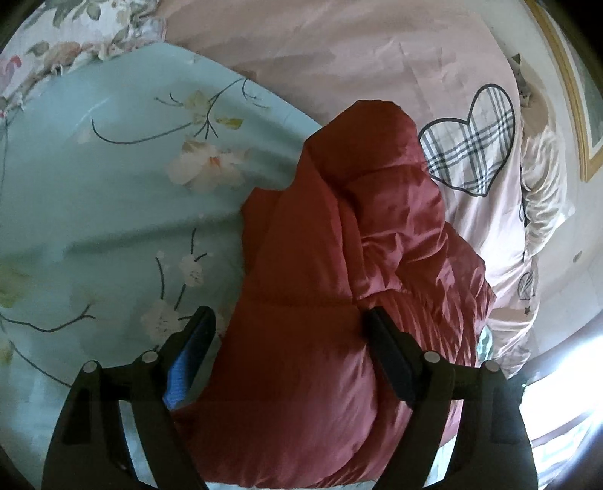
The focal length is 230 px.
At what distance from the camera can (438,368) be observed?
0.061 metres

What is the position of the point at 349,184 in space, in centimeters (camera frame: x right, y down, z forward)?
(3.7, -4.0, 14.2)

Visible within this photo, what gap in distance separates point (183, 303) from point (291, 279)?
0.078 metres

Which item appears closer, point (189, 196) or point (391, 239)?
point (391, 239)

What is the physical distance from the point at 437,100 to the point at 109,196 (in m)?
0.352

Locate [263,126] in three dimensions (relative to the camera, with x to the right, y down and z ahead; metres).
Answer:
(-0.029, -0.127, 0.221)

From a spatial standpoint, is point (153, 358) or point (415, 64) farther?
point (415, 64)

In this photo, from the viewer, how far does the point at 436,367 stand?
0.061 m

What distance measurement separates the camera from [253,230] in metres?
0.179

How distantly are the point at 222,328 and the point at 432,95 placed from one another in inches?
13.13

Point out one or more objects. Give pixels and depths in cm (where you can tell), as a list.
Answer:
- floral pillow [75, 38]
- light blue floral bed sheet [113, 170]: 12.5 cm

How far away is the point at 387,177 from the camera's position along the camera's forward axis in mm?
133

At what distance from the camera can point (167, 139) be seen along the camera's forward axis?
157 millimetres

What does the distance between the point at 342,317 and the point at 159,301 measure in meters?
0.110

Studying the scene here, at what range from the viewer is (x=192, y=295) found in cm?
14.4

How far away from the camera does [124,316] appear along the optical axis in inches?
4.26

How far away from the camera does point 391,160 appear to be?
13.3 centimetres

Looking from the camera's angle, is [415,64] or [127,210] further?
[415,64]
